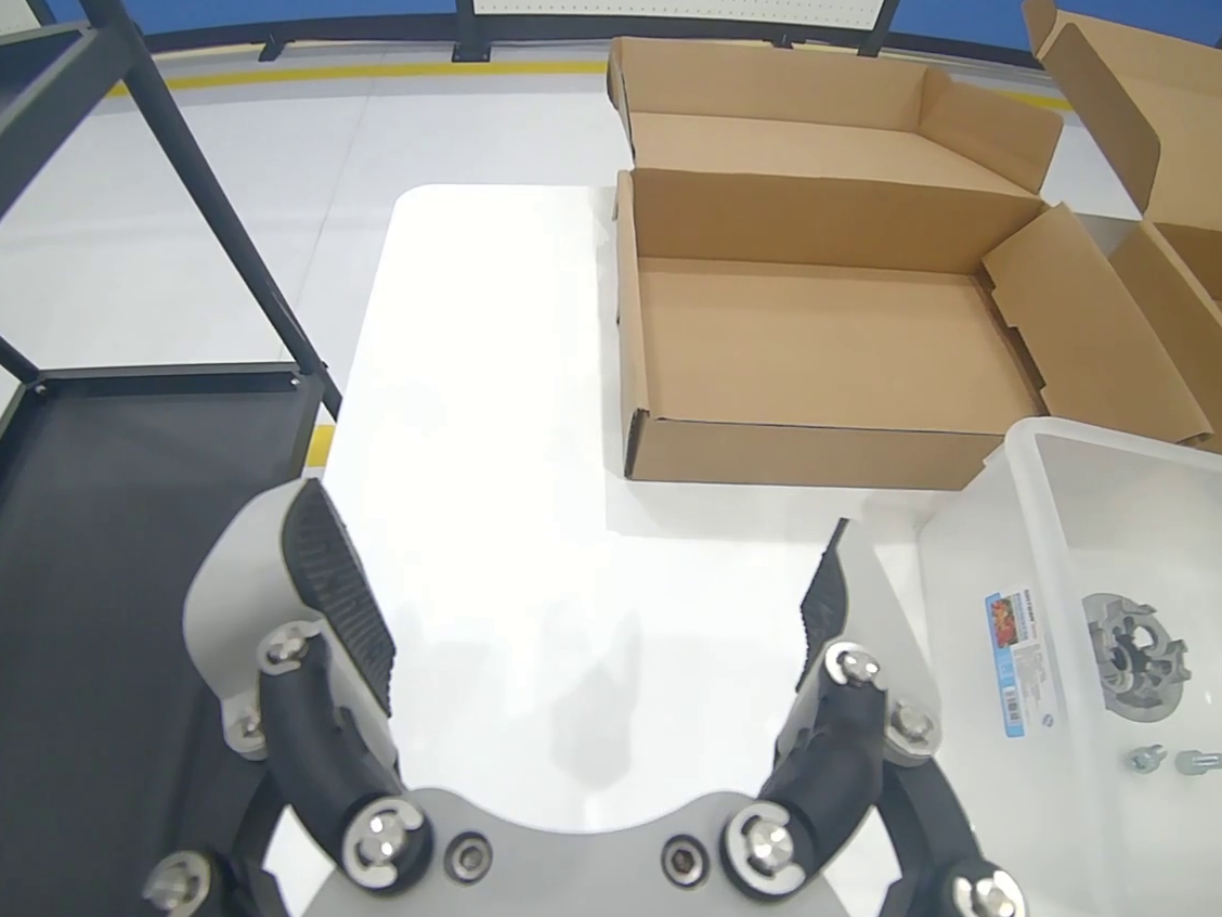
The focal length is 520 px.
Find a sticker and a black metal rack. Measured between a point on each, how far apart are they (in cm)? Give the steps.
Sticker: pixel (1015, 629), depth ≈ 21.3 cm
Black metal rack: pixel (47, 740), depth ≈ 39.3 cm
Gap in the image plane ≈ 62.6 cm
Depth gap = 39.3 - 21.3 = 18.0 cm
Distance = √(gap in the image plane² + depth gap²) = √(62.6² + 18.0²) = 65.1 cm
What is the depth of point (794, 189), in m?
0.358
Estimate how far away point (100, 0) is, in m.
0.264
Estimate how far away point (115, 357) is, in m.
1.088
